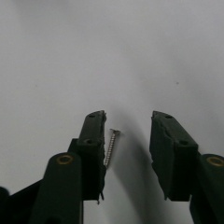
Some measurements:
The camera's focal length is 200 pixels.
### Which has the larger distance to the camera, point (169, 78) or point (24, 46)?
Point (24, 46)

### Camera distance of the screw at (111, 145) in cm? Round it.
About 12 cm

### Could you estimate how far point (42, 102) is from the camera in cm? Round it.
About 13 cm

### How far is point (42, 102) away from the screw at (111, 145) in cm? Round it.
About 6 cm

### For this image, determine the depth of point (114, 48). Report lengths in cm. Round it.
About 14 cm

